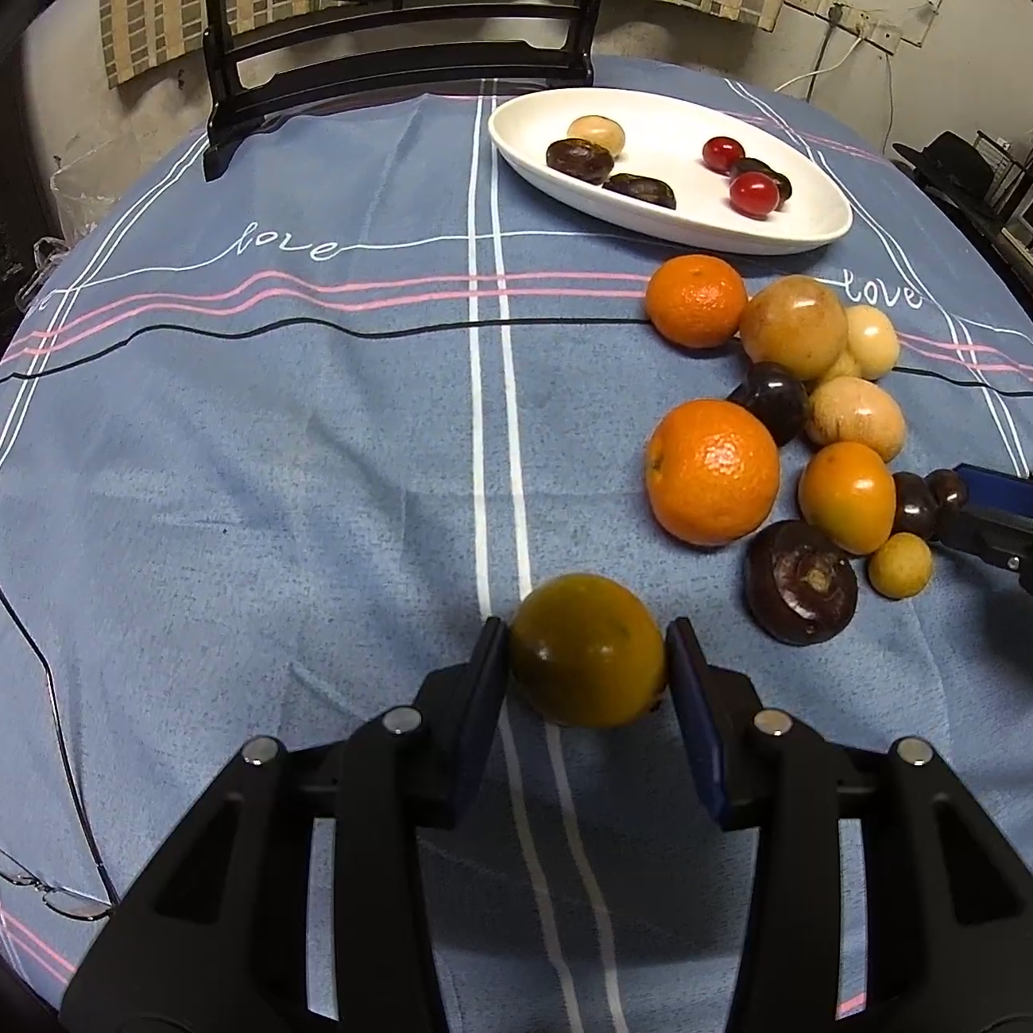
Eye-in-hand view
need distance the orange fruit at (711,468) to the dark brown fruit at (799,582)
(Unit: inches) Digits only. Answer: 1.9
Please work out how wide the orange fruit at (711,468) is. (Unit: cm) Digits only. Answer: 4.2
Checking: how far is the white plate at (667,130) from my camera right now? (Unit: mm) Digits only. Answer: 318
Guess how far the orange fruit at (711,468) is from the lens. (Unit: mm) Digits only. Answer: 139
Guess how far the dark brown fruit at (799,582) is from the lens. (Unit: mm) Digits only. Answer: 143
